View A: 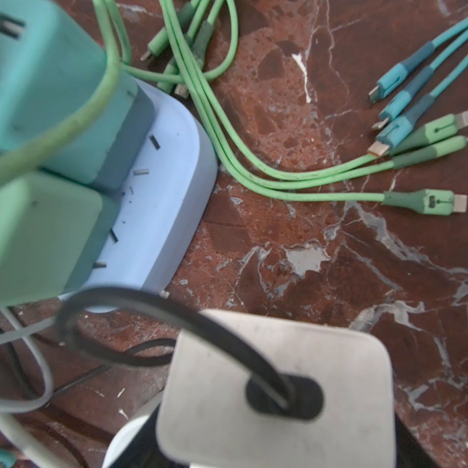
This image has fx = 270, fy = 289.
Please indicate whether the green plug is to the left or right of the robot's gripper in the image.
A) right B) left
A
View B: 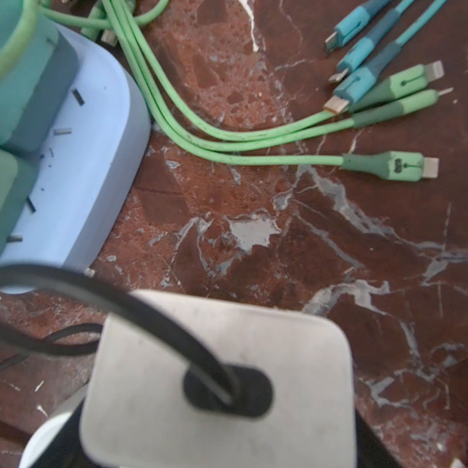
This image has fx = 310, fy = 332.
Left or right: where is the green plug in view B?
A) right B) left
A
